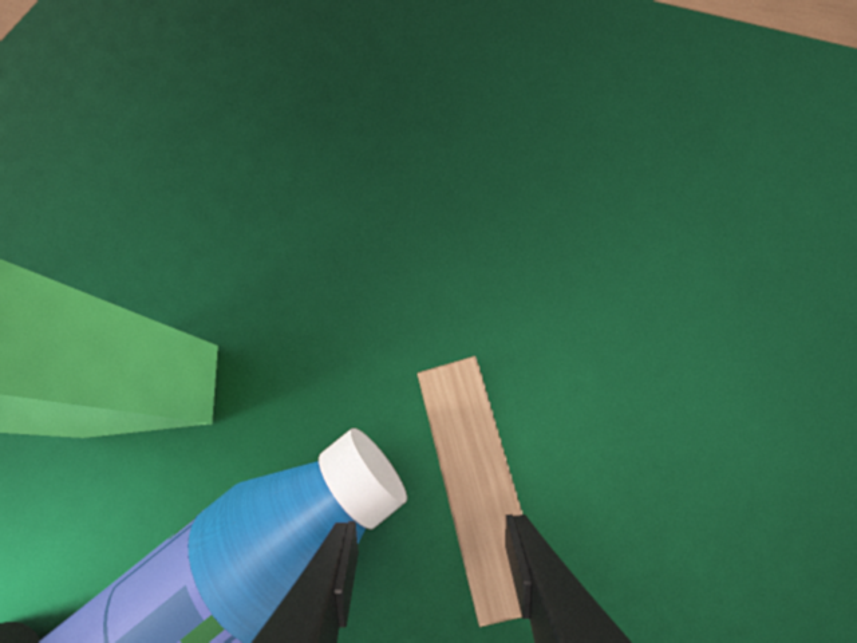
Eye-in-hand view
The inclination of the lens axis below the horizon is 69°.
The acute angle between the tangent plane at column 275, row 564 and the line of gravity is 60°.
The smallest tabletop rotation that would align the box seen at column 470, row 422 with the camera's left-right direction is 76°.
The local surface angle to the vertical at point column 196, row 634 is 69°.
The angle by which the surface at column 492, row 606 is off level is 0°.
